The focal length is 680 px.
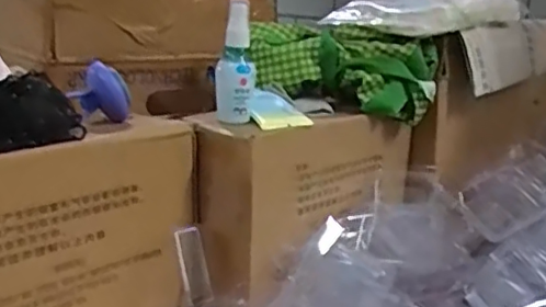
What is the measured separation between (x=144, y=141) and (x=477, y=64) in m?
0.41

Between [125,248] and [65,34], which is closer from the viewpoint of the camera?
[125,248]

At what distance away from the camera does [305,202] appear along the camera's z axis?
704 millimetres

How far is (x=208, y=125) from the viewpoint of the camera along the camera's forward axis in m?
0.69

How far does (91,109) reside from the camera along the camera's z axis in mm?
664

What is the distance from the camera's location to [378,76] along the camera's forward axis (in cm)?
76.1

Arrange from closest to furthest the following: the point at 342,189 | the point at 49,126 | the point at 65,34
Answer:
the point at 49,126, the point at 342,189, the point at 65,34

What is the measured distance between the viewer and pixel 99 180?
1.919 feet

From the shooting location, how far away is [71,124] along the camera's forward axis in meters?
0.60

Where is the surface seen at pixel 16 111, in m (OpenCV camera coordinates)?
(-0.207, -0.034, 0.551)

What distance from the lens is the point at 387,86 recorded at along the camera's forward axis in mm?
759

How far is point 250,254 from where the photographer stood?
2.086 ft

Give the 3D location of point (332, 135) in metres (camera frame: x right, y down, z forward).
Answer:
(0.064, -0.019, 0.726)

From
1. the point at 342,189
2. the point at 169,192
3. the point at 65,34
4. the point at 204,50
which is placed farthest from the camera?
the point at 204,50

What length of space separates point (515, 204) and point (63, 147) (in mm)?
506

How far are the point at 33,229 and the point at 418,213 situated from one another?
1.325ft

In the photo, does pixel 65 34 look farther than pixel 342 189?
Yes

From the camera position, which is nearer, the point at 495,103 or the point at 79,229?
the point at 79,229

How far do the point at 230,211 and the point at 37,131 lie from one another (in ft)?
0.64

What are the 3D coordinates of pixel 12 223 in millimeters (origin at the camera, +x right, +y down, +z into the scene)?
(-205, 55, 535)

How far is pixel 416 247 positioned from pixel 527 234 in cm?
11.4

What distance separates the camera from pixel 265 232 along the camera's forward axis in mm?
660

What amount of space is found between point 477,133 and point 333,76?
211 millimetres
